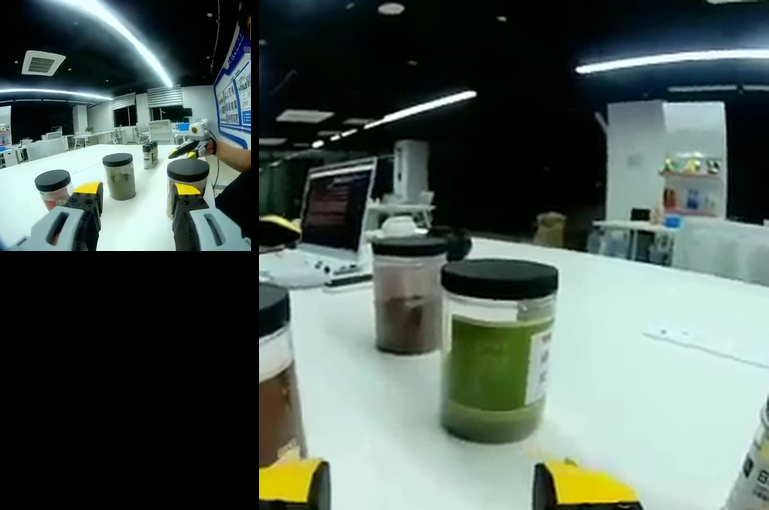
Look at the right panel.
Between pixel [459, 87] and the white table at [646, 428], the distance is 17.3 ft.
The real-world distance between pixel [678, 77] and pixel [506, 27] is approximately 8.0 ft.
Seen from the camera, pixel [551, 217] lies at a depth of 18.9 ft.
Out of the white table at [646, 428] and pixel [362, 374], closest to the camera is the white table at [646, 428].
